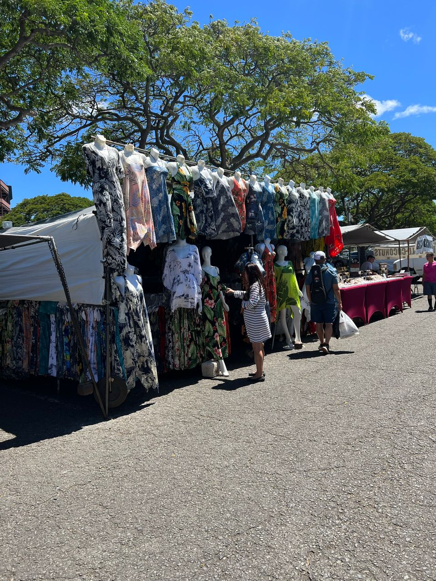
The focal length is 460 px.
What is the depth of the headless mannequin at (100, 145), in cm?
500.4
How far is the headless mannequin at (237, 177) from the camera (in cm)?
709.8
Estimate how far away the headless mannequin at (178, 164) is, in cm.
614.8
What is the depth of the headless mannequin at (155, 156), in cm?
581.2
